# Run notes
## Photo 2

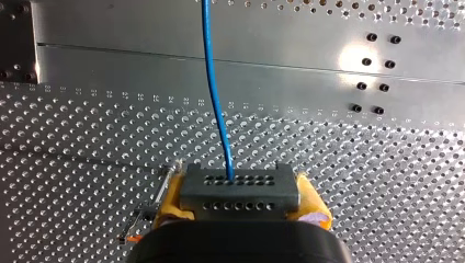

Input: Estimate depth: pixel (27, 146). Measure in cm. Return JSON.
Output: {"answer_cm": 45.5}
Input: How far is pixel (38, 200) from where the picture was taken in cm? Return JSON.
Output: {"answer_cm": 48.1}
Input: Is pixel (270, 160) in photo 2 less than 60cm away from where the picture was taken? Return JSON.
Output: {"answer": true}
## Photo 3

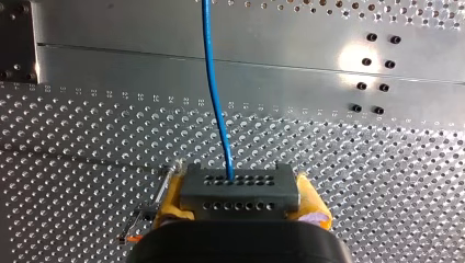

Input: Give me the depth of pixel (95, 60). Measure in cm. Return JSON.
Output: {"answer_cm": 42.1}
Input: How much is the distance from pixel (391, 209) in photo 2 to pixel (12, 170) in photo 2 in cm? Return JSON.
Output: {"answer_cm": 55.0}
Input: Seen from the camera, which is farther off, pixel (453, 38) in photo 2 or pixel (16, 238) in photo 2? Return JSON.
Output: {"answer": "pixel (16, 238) in photo 2"}
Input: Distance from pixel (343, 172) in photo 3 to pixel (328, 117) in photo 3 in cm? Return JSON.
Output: {"answer_cm": 8.5}
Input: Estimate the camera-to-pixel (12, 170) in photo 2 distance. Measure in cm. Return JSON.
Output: {"answer_cm": 46.6}
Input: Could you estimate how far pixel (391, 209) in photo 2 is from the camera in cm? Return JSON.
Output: {"answer_cm": 49.2}
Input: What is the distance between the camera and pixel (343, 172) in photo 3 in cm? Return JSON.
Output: {"answer_cm": 47.1}
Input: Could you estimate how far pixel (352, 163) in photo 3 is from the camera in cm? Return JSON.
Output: {"answer_cm": 46.7}
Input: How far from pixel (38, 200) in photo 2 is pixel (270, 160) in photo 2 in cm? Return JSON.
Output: {"answer_cm": 34.1}
